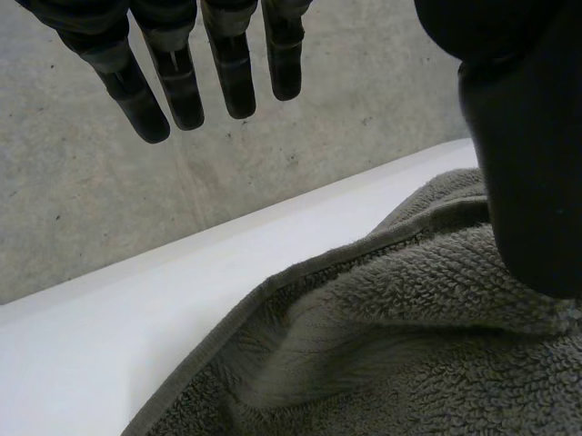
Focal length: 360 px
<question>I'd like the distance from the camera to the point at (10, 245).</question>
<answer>Close to 52.8 cm.</answer>
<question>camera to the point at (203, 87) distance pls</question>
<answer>I'd estimate 63.5 cm.</answer>
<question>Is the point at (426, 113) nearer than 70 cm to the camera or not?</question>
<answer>No</answer>
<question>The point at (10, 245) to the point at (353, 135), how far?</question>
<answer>Roughly 65.2 cm in a straight line.</answer>
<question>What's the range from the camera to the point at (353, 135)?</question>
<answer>78.6 cm or so.</answer>
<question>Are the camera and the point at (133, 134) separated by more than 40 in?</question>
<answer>No</answer>
